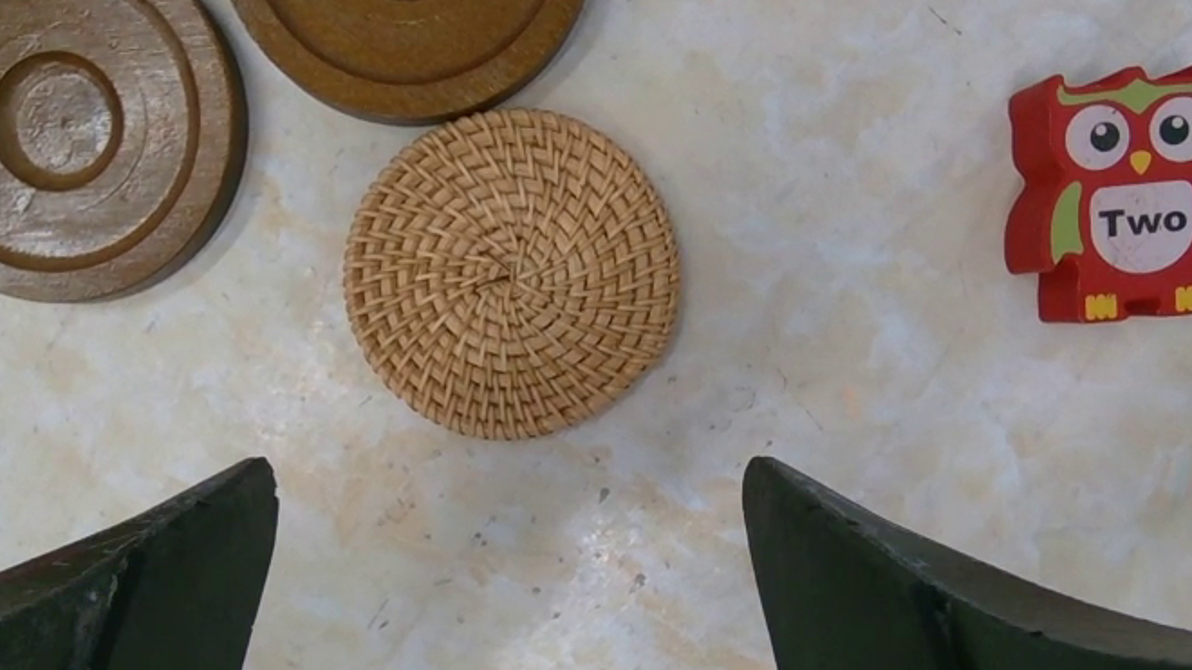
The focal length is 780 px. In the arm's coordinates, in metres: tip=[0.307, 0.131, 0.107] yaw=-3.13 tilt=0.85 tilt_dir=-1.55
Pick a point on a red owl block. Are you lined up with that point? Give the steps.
Red owl block: pixel (1124, 192)
Going straight down, the gripper lands at: (515, 430)
Offset right in the picture ≈ 0.170 m
Offset up in the picture ≈ 0.069 m
Picture right, in the arm's axes = (cos(yaw), sin(yaw)) = (cos(-3.13), sin(-3.13)) = (-1.000, -0.012)
Picture up, in the arm's axes = (-sin(yaw), cos(yaw)) = (0.012, -1.000)
Move = offset right * picture right + offset up * picture up = 0.170 * (-1.000, -0.012) + 0.069 * (0.012, -1.000) = (-0.169, -0.071) m
Goal = tip + move = (0.307, 0.131) + (-0.169, -0.071) = (0.138, 0.060) m
Length of the move = sqrt((-0.169)^2 + (-0.071)^2) = 0.183 m
Lined up (within 0.02 m)? 0.183 >= 0.02, so no
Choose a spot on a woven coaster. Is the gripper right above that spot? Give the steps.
Woven coaster: pixel (513, 275)
Going straight down, the gripper lands at: (515, 430)
Offset right in the picture ≈ 0.000 m
Offset up in the picture ≈ 0.046 m
Picture right, in the arm's axes = (cos(yaw), sin(yaw)) = (cos(-3.13), sin(-3.13)) = (-1.000, -0.012)
Picture up, in the arm's axes = (-sin(yaw), cos(yaw)) = (0.012, -1.000)
Move = offset right * picture right + offset up * picture up = 0.000 * (-1.000, -0.012) + 0.046 * (0.012, -1.000) = (0.001, -0.046) m
Goal = tip + move = (0.307, 0.131) + (0.001, -0.046) = (0.308, 0.085) m
Length of the move = sqrt(0.001^2 + (-0.046)^2) = 0.046 m
Lined up (within 0.02 m)? 0.046 >= 0.02, so no
